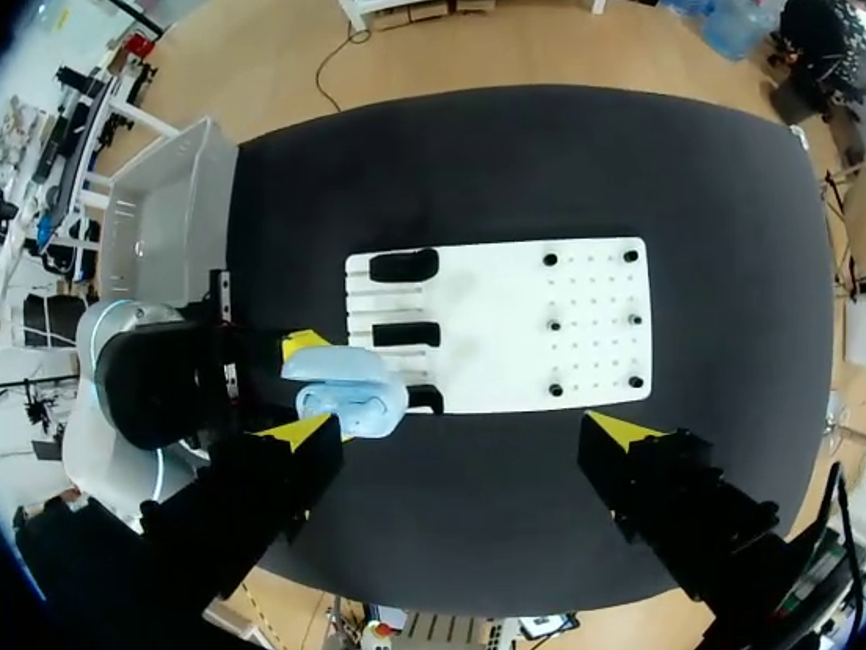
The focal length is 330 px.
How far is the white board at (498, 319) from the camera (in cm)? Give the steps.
Real span ~ 15.7 cm
Endpoints: (495, 244), (503, 412)
Span in pixels = sqrt((503 - 495)**2 + (412 - 244)**2) = 168 px
Depth = focal length * real span / span in pixels = 330 * 15.7 / 168 = 30.8 cm
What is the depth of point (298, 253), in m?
0.331
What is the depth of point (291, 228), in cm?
33.3
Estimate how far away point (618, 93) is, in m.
0.301
